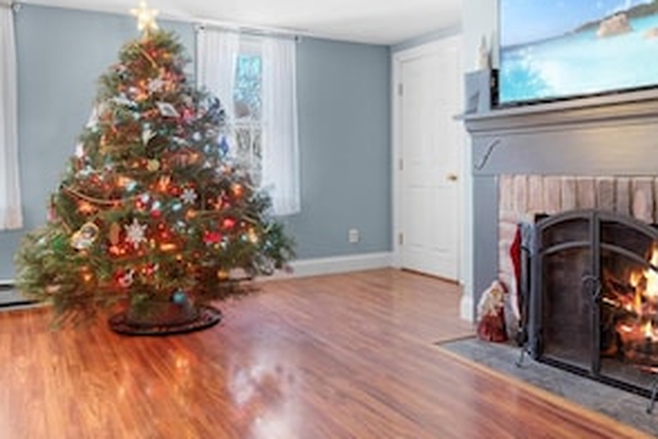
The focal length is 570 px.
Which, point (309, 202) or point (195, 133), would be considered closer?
point (195, 133)

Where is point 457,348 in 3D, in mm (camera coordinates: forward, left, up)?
(3182, -685, -674)

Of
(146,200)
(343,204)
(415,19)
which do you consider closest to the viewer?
(146,200)

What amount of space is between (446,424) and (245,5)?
10.7 ft

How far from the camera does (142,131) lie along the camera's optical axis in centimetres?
345

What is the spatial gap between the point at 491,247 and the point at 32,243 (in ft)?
8.92

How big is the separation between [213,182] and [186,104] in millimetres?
526

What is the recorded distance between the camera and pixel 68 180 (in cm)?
347

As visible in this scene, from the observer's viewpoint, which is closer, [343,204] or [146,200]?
[146,200]

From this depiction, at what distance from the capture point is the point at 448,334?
11.3 feet

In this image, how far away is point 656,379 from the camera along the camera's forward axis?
256 cm

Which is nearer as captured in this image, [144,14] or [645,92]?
[645,92]

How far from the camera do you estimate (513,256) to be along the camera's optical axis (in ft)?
10.5

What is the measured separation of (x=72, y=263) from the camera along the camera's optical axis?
3281mm

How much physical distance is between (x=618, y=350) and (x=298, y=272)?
2984 mm

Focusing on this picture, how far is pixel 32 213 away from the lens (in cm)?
420

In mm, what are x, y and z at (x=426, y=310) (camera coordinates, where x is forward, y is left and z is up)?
(4032, -660, -601)

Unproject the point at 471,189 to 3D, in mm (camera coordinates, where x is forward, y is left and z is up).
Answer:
(3735, -915, 215)

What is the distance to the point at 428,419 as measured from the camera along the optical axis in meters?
2.33

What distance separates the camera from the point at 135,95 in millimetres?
3434

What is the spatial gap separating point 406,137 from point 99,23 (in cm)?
294

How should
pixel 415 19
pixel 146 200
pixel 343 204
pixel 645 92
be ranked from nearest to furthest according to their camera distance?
pixel 645 92
pixel 146 200
pixel 415 19
pixel 343 204

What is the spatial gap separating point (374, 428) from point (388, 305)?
1.95 m
